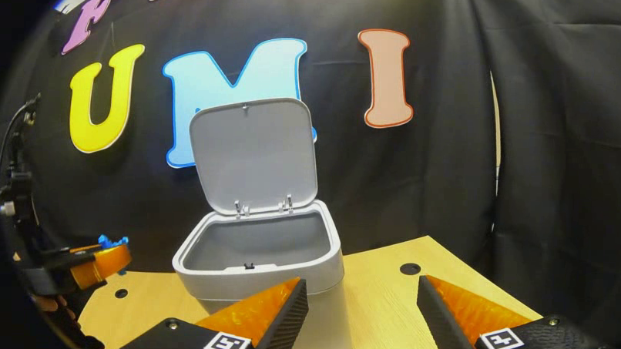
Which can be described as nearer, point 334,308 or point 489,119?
point 334,308

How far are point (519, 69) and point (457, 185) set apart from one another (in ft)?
1.54

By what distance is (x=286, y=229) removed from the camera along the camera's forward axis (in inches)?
17.05

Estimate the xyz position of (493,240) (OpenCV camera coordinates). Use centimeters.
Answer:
(62.7, 27.0, 65.9)

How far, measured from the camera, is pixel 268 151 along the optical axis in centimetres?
39.1

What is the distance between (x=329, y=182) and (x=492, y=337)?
1.946ft

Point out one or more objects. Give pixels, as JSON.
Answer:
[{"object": "bin", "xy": [265, 263]}]

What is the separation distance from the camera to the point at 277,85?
1.815ft

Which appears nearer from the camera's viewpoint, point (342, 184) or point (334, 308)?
point (334, 308)

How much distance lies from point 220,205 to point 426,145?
592 millimetres

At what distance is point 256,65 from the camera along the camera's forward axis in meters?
0.54

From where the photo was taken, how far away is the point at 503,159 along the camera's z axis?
1.934 feet

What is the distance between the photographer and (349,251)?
0.72 meters

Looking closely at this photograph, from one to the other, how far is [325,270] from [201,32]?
2.236ft

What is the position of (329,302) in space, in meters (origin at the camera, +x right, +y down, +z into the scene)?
(0.016, 0.180, 0.269)

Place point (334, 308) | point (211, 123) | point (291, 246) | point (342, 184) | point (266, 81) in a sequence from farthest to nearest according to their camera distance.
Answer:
1. point (342, 184)
2. point (266, 81)
3. point (291, 246)
4. point (211, 123)
5. point (334, 308)

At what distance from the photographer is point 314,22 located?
544mm

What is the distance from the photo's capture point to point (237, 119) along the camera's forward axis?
14.43 inches
